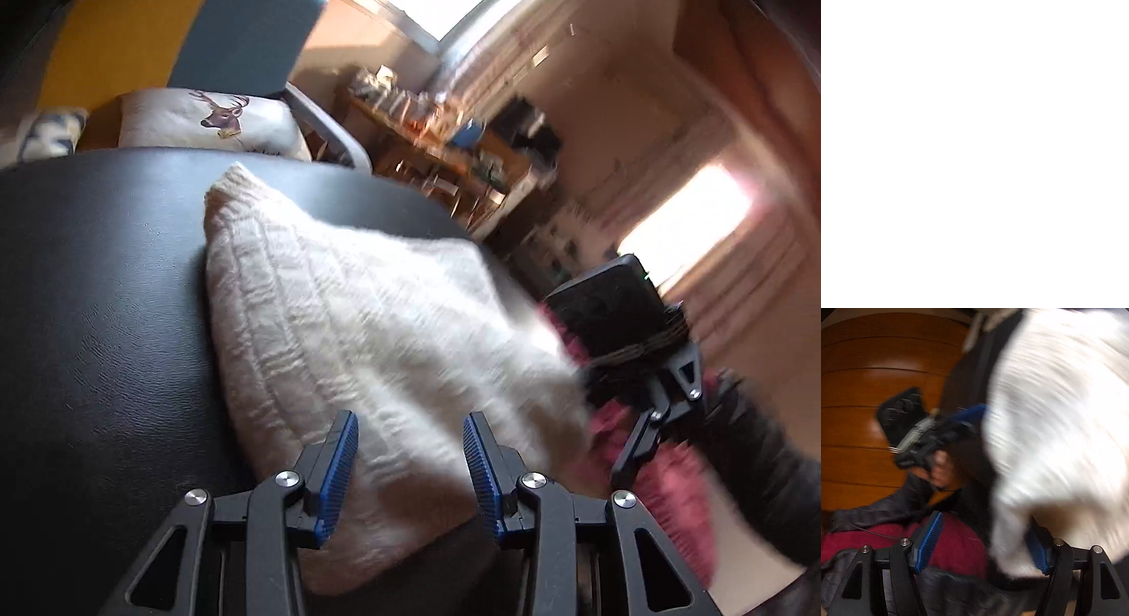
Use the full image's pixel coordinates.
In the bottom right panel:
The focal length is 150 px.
Prompt: Find the depth of the point at (902, 545). I need it in cm.
Response: ~7.0cm.

Prompt: Find the depth of the point at (977, 475). I need it in cm.
Response: ~32.2cm.

Prompt: Find the depth of the point at (889, 375). I need it in cm.
Response: ~94.1cm.

Prompt: Find the depth of the point at (1055, 577). I need it in cm.
Response: ~4.4cm.

Prompt: Find the depth of the point at (966, 354). I need it in cm.
Response: ~56.3cm.

Prompt: Find the depth of the point at (980, 409). I need it in cm.
Response: ~18.5cm.

Prompt: If I'm looking through this camera, how far away is the point at (975, 385) in cm?
Response: ~39.9cm.

Prompt: What is the true 3D distance from the point at (980, 409) to the point at (975, 385) in cm?
Response: ~26.8cm.

